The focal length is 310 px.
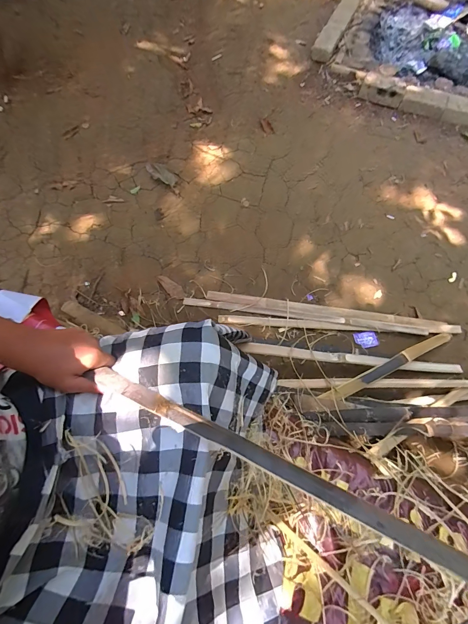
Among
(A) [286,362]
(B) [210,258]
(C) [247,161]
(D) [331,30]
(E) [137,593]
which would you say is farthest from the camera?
(D) [331,30]

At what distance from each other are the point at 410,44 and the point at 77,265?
2.12 metres

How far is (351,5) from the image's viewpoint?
1.75 m

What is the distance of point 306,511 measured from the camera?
545 millimetres

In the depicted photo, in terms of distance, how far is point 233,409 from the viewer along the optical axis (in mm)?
471

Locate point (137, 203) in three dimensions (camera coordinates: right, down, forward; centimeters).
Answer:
(-42.4, -48.0, 135.8)

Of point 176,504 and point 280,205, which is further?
point 280,205

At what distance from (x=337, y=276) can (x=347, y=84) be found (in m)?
1.10

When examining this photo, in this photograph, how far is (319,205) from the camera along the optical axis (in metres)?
1.34

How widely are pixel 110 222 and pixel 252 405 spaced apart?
3.516ft

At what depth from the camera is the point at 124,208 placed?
1.35 meters

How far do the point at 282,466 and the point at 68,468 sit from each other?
0.28 meters

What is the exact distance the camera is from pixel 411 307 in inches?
46.29

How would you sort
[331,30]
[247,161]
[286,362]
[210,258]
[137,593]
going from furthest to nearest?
[331,30]
[247,161]
[210,258]
[286,362]
[137,593]

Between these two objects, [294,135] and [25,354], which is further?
[294,135]

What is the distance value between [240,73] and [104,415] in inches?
74.18

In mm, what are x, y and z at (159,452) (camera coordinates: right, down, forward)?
(-99, 188, 412)

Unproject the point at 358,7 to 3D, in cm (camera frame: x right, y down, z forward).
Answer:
(70.6, -172.1, 174.1)

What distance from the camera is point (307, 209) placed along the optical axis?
4.393 ft

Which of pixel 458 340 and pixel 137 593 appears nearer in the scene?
pixel 137 593

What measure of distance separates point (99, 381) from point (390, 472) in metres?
0.56

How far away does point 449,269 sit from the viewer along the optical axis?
1236mm

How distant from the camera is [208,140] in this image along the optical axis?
149.5 cm
